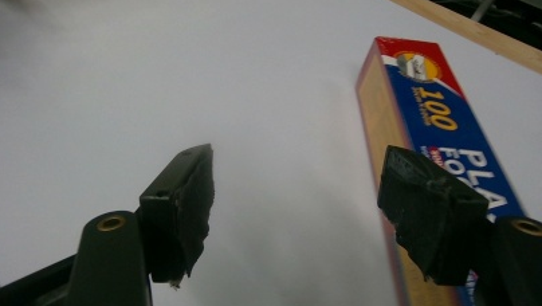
Query: What is the depth value of the surface at (x=342, y=267)?
Result: Around 6.9 inches.
Query: What is the depth value of the box @ (x=427, y=106)?
Result: Around 7.3 inches.
Query: What is the depth value of the surface at (x=417, y=102)?
Result: Around 7.4 inches.
